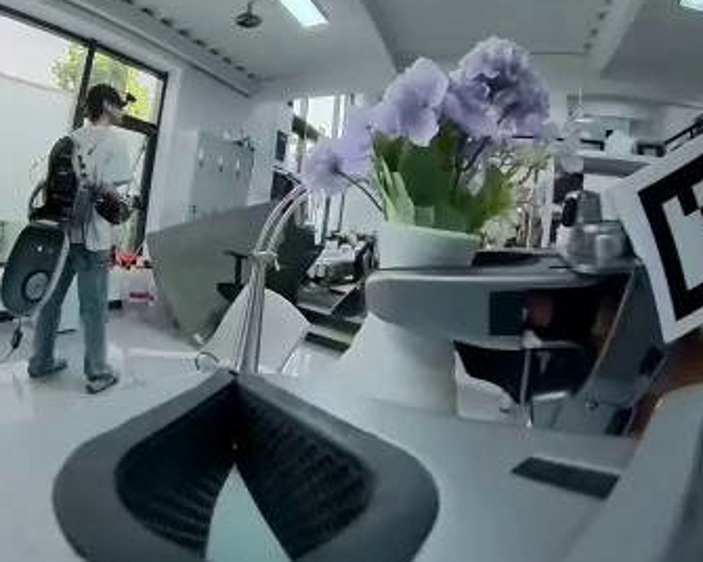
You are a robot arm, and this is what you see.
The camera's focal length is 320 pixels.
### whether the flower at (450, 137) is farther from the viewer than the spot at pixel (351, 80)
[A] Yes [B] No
B

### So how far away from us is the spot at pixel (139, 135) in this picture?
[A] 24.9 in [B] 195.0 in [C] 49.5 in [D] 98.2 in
D

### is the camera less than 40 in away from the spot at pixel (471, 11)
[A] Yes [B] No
B

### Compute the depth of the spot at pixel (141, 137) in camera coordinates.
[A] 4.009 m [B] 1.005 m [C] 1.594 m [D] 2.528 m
D

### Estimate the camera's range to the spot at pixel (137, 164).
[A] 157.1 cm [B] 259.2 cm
B

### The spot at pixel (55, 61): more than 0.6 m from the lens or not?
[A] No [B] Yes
B

